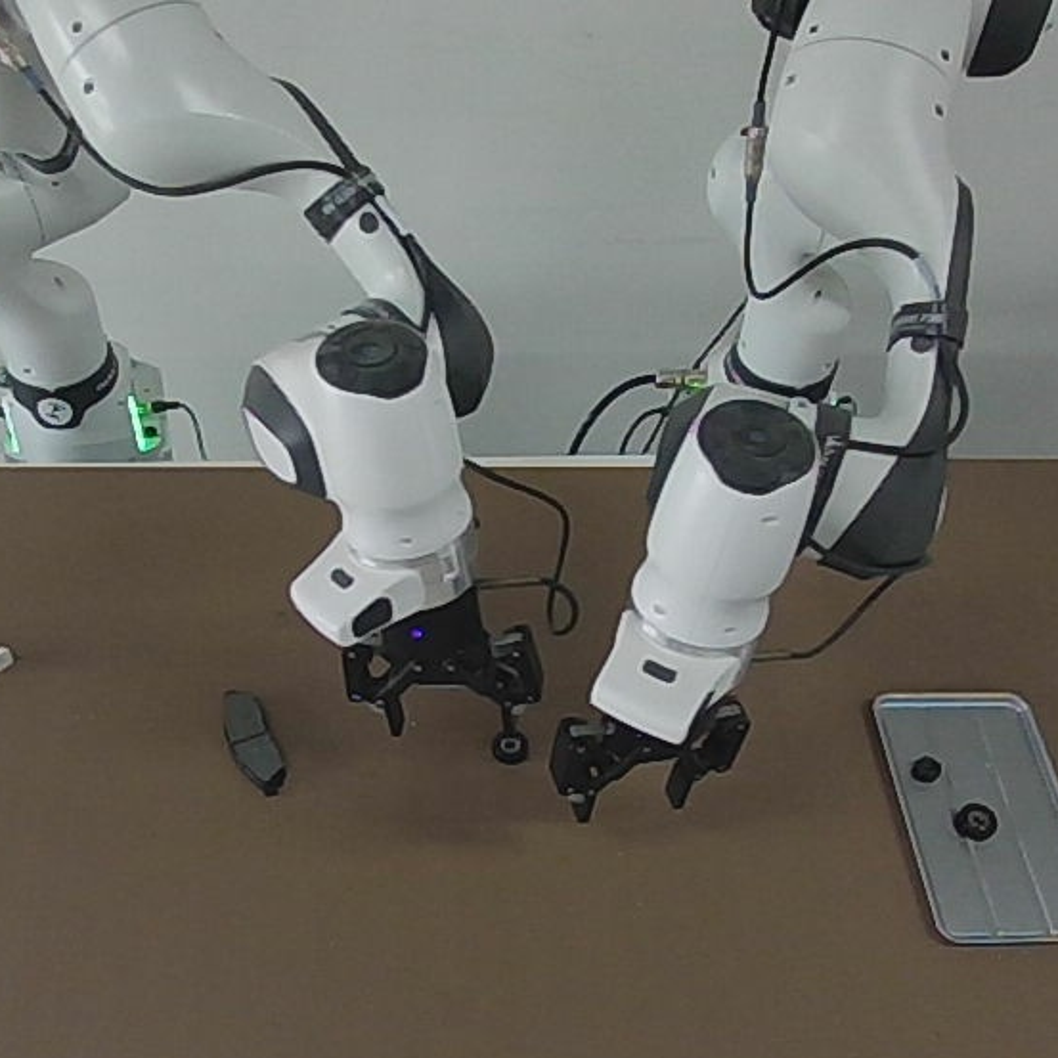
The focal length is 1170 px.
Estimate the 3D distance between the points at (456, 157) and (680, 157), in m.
0.31
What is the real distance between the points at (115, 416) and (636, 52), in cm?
83.8
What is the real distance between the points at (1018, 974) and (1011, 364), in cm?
142.8
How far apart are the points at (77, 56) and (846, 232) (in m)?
0.50
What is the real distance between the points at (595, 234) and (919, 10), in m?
1.07
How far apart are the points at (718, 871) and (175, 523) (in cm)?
63.0
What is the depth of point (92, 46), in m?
0.73
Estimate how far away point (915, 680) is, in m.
1.08
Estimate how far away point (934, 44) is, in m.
0.72
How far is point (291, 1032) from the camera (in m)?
0.88
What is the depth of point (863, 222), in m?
0.75
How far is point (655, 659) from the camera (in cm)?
73.7
